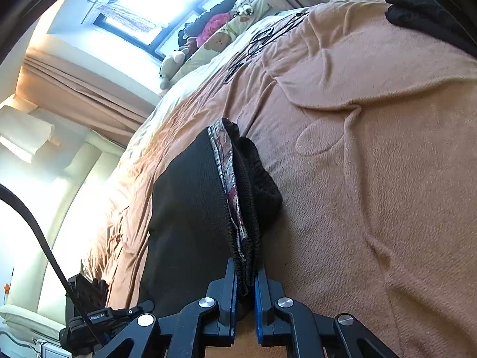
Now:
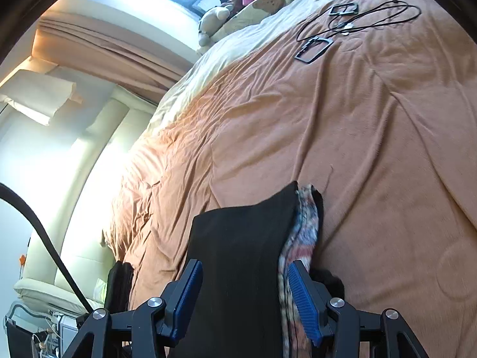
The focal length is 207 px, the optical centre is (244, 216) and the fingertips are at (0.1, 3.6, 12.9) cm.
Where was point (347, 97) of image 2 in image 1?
[246, 94]
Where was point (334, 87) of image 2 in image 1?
[240, 91]
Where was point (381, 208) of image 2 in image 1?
[255, 140]
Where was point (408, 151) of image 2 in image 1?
[276, 103]
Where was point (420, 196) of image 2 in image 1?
[280, 121]
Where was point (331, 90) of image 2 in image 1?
[237, 95]
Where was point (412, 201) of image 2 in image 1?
[275, 126]
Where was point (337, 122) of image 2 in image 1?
[239, 112]
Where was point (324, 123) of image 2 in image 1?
[231, 116]
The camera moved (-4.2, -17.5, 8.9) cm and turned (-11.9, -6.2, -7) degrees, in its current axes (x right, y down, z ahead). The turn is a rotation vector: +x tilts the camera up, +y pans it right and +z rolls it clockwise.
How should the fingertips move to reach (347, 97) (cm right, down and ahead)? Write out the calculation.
Same point in image 1: (246, 94)
Lens distortion: too large to triangulate
Depth ≈ 20.5 cm
Right of the camera ≈ 12.9 cm
Down from the camera ≈ -15.1 cm
From the fingertips = (right, down, depth) - fingertips = (12.9, -15.1, 20.5) - (0.1, 3.6, 12.9) = (12.8, -18.7, 7.6) cm
Would closing now pinch that exact spot? no
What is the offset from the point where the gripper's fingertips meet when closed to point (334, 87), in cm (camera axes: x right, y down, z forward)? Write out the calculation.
Same point in image 1: (240, 91)
Lens distortion: too large to triangulate
Depth ≈ 21.9 cm
Right of the camera ≈ 12.1 cm
Down from the camera ≈ -17.5 cm
From the fingertips = (right, down, depth) - fingertips = (12.1, -17.5, 21.9) - (0.1, 3.6, 12.9) = (12.0, -21.1, 9.0) cm
Would closing now pinch that exact spot? no
